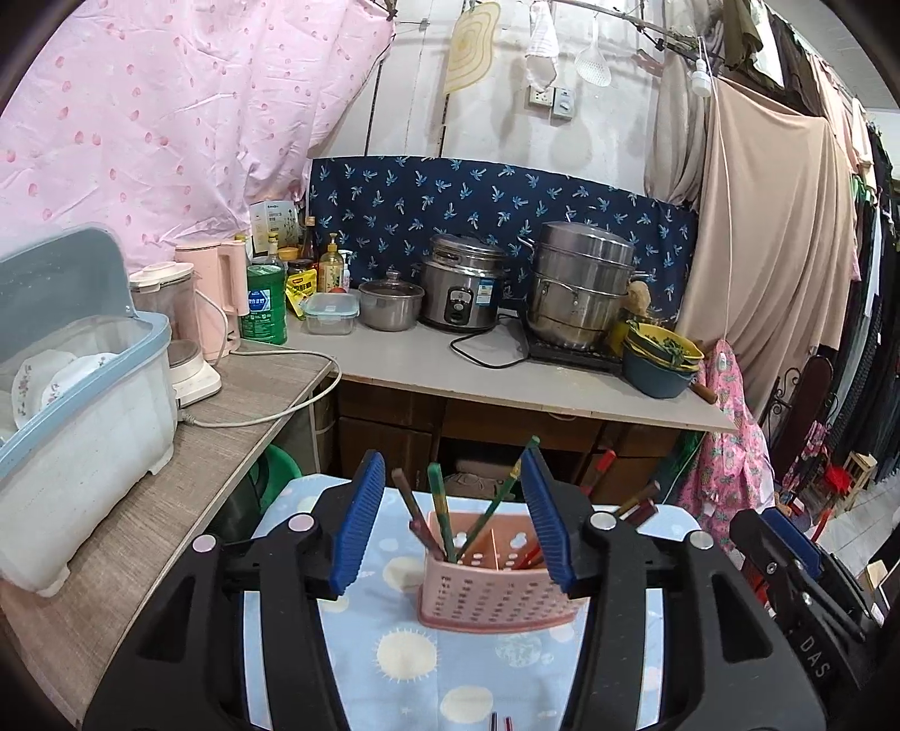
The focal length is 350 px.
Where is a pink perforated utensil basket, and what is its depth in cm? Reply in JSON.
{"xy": [494, 584], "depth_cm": 24.6}
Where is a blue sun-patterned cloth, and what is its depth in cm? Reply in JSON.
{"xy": [405, 658], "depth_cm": 25.5}
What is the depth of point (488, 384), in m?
0.751
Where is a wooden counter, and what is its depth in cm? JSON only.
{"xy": [169, 495], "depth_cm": 30.0}
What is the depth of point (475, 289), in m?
0.934
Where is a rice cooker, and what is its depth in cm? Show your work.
Pixel: (458, 293)
Endpoints: (458, 330), (465, 237)
Apparent span = √((465 − 458)² + (330 − 237)²) = 93 px
Real span ≈ 26.3 cm
Distance from the camera = focal length × real span / apparent span = 350 × 26.3 / 93 = 99.0 cm
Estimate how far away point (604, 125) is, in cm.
99.7
